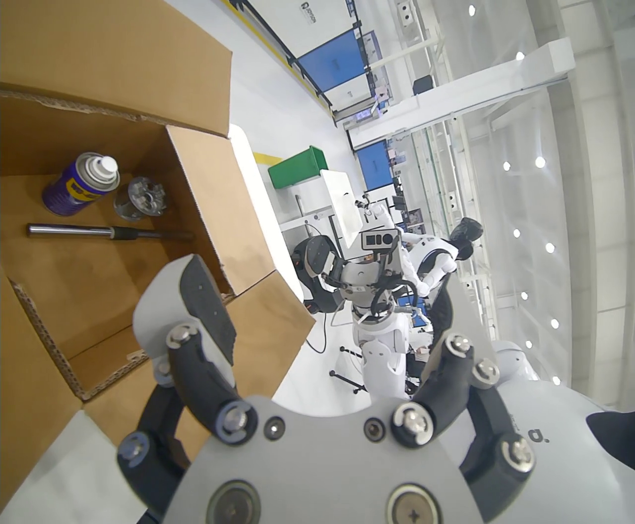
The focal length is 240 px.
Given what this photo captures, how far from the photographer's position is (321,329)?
246.3 centimetres

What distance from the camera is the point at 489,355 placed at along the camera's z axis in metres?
0.078

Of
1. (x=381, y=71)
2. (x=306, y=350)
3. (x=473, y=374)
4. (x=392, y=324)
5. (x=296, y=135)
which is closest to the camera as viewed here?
(x=473, y=374)

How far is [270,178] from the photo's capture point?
216.7 cm

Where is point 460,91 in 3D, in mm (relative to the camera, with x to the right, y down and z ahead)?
(2459, -3088, 4127)

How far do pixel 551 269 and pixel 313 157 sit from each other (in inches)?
237.28

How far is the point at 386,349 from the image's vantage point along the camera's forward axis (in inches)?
15.91

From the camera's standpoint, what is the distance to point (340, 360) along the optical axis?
2.649 m

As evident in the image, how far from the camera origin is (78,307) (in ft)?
0.896

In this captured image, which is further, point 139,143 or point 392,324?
point 392,324

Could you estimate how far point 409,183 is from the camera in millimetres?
6169

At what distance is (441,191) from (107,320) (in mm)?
6702

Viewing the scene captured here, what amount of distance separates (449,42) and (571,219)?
4183 mm

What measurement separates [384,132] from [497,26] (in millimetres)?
2627

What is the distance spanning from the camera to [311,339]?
222.4 cm

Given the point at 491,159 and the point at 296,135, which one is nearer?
the point at 296,135

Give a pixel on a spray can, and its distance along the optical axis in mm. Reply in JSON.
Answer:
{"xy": [79, 183], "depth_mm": 230}

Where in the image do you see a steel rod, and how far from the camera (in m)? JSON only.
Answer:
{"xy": [99, 232], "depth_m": 0.301}

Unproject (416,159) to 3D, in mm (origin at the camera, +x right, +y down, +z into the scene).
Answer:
(2311, -2570, 5937)
